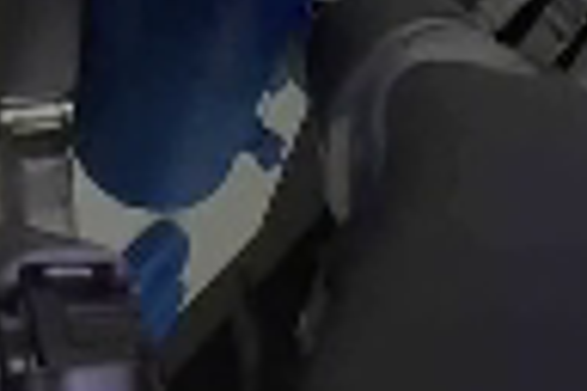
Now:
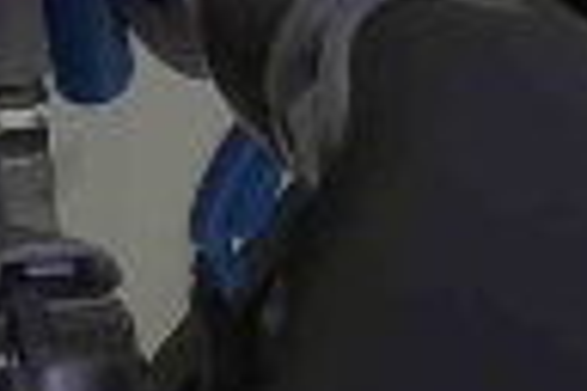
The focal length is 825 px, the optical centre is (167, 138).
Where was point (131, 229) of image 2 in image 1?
hidden
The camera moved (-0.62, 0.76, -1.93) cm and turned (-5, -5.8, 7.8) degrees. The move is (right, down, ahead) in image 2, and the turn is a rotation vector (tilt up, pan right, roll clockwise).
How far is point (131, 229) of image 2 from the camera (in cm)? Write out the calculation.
Match in image 1: hidden, so can't triangulate
Depth ~ 30.1 cm
